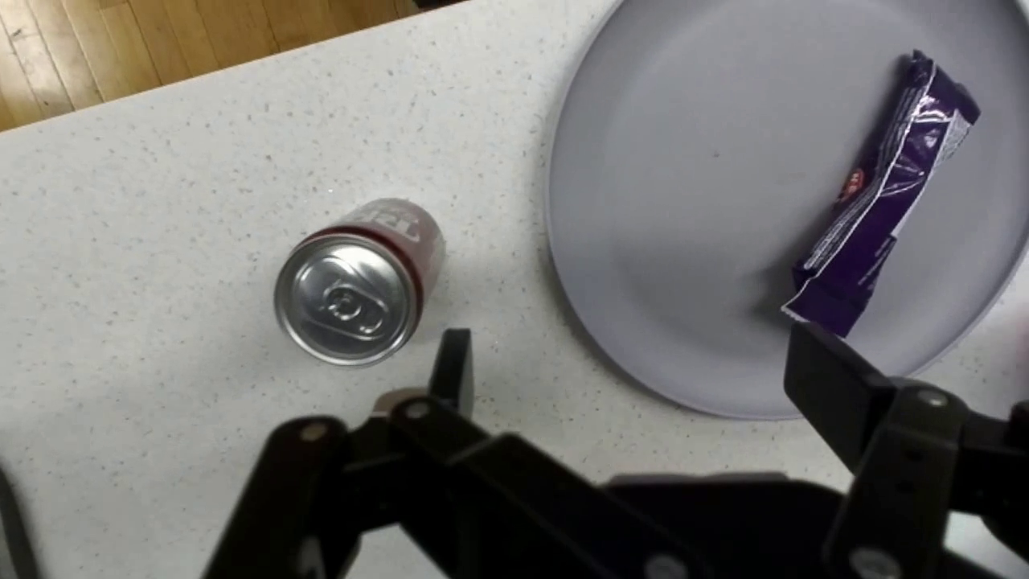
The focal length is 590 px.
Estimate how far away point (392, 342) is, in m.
0.23
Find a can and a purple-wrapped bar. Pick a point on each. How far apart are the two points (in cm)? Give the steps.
Can: at (358, 274), depth ~ 22.2 cm
Purple-wrapped bar: at (912, 143), depth ~ 28.8 cm
Offset in the image plane ~ 26.2 cm
Depth offset = 28.8 - 22.2 = 6.6 cm
Total distance = sqrt(offset in the image plane**2 + depth offset**2) = sqrt(26.2**2 + 6.6**2) = 27.0 cm
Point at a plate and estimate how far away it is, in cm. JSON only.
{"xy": [727, 95], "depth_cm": 30.6}
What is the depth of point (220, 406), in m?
0.35
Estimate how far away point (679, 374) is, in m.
0.34
